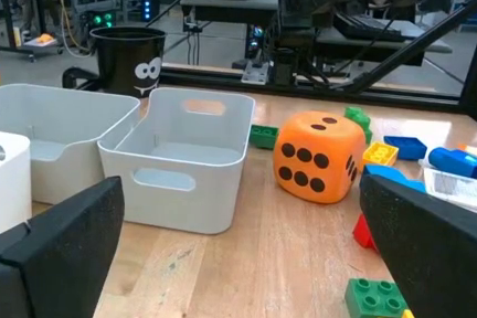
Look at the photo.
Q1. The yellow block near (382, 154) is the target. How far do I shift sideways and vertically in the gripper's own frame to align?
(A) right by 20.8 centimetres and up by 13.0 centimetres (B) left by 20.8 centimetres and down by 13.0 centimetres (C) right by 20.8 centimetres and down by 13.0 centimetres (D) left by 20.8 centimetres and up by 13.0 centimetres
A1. C

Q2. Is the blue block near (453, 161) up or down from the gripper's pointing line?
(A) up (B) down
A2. B

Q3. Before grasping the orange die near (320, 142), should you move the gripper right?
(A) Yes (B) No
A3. A

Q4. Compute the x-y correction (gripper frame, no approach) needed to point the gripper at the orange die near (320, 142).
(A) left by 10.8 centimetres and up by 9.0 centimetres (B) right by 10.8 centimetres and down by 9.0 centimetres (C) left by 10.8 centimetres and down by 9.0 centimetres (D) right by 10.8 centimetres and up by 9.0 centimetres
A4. B

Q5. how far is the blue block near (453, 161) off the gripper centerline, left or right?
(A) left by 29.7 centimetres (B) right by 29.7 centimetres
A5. B

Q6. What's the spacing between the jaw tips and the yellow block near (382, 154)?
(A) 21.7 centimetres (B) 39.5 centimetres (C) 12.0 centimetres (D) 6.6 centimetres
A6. B

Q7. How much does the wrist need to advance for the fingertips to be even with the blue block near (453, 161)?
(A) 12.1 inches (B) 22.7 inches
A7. A

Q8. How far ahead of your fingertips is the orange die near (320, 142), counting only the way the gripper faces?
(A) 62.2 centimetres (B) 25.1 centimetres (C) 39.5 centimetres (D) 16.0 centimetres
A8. B

